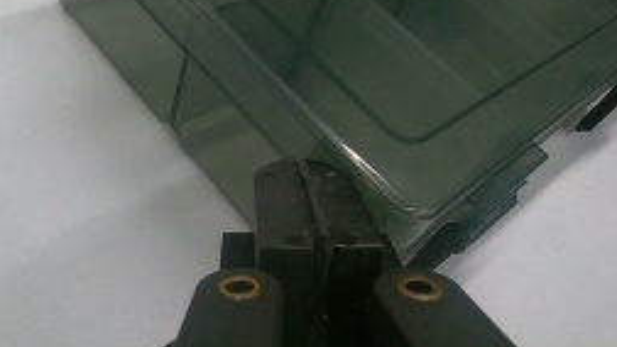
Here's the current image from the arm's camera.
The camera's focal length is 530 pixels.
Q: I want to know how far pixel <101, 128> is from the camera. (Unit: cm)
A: roughly 13.9 cm
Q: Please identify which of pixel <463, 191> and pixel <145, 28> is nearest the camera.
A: pixel <463, 191>
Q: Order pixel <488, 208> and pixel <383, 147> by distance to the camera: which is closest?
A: pixel <383, 147>
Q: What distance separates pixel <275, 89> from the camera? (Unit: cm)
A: roughly 10.7 cm
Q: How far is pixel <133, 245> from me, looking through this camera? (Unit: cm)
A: roughly 12.2 cm
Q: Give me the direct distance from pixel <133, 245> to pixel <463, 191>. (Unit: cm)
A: roughly 7.4 cm
